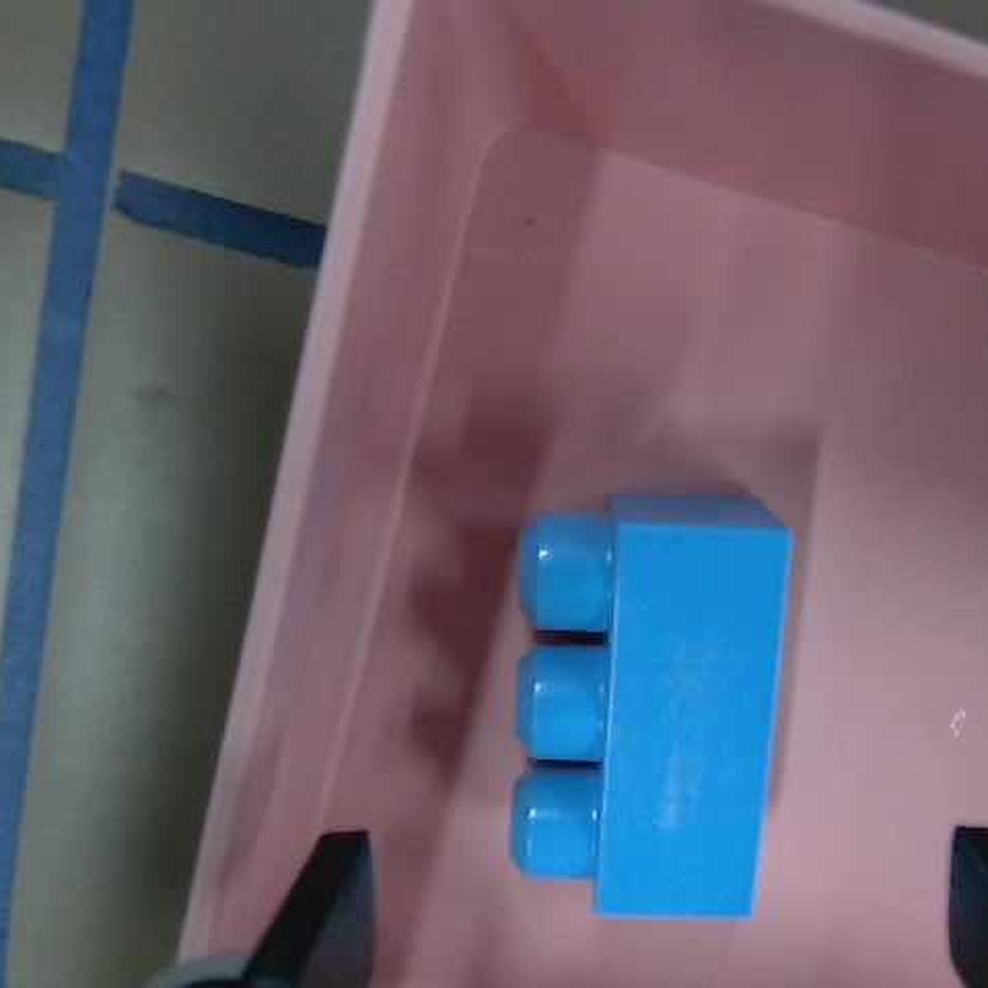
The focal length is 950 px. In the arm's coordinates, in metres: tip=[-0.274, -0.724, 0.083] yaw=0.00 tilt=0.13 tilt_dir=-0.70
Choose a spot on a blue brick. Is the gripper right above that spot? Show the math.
Blue brick: pixel (649, 725)
Spot straight below the gripper: (626, 710)
Offset right in the image ≈ 0.005 m
Offset up in the image ≈ -0.004 m
Image right, in the arm's axes = (cos(yaw), sin(yaw)) = (cos(0.00), sin(0.00)) = (1.000, 0.000)
Image up, in the arm's axes = (-sin(yaw), cos(yaw)) = (0.000, 1.000)
Move = offset right × image right + offset up × image up = 0.005 × (1.000, 0.000) + (-0.004) × (0.000, 1.000) = (0.005, -0.004) m
Target = tip + move = (-0.274, -0.724) + (0.005, -0.004) = (-0.269, -0.728) m
Distance to move = √(0.005² + (-0.004)²) = 0.006 m
Lined up (within 0.02 m)? 0.006 < 0.02, so yes
